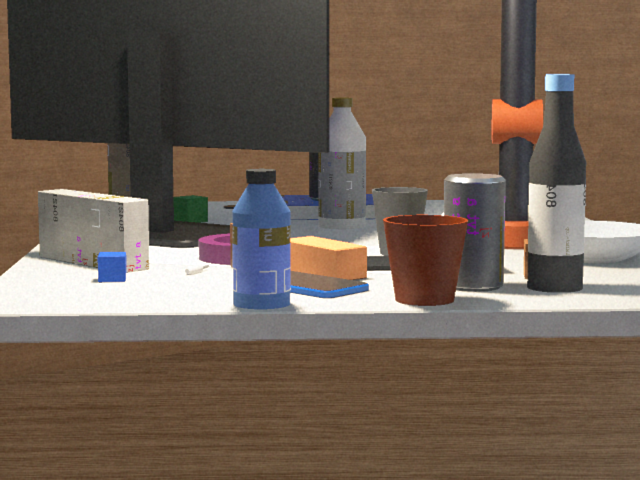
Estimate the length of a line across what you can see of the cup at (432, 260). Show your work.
Physical span ≈ 7.2 cm
Opposite edges: (389, 260), (460, 260)
Span in the image = 460 - 389 = 71 px
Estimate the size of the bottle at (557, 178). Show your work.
Physical span ≈ 23.2 cm
Opposite edges: (555, 292), (560, 74)
Span in the image = √((560 - 555)² + (292 - 74)²) = 218 px
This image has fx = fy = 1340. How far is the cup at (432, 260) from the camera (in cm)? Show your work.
Distance = focal length · physical span / span in the image = 1340 · 7.2 / 71 = 135.9 cm
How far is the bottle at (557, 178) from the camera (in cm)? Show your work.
Distance = focal length · physical span / span in the image = 1340 · 23.2 / 218 = 142.6 cm
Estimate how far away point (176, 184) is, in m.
4.732
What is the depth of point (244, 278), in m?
1.339
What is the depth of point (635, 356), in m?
4.759
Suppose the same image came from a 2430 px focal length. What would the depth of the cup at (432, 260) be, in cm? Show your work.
Distance = focal length · physical span / span in the image = 2430 · 7.2 / 71 = 246.4 cm
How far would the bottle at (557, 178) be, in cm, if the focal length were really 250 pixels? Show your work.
Distance = focal length · physical span / span in the image = 250 · 23.2 / 218 = 26.6 cm
